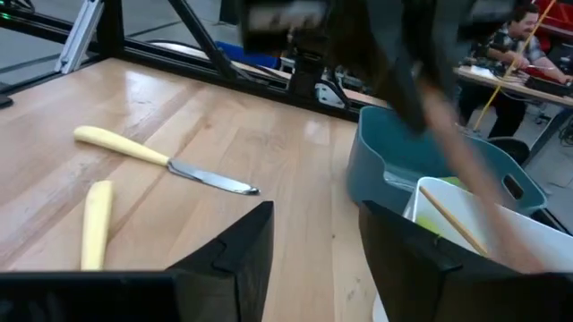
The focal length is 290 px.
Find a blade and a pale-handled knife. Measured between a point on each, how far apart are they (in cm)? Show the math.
Blade: pixel (182, 169), depth ≈ 31.8 cm
Pale-handled knife: pixel (90, 134), depth ≈ 31.4 cm
Gap in the image plane ≈ 10.6 cm
Depth gap = 31.8 - 31.4 = 0.4 cm
Straight-line distance = sqrt(gap in the image plane^2 + depth gap^2) = sqrt(10.6^2 + 0.4^2) = 10.6 cm
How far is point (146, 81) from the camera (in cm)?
47.8
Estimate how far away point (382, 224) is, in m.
0.085
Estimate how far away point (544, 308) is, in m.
0.037
